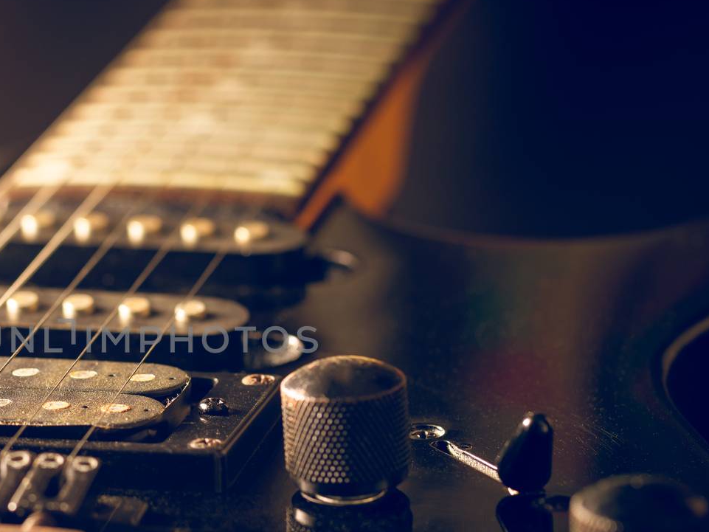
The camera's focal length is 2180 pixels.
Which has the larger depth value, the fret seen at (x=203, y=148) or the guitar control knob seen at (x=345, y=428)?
fret

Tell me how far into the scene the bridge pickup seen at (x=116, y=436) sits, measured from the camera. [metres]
0.304

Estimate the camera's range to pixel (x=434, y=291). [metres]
0.386

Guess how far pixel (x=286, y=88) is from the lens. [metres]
0.461

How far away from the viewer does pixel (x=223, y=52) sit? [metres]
0.484

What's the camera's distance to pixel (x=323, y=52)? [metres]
0.474

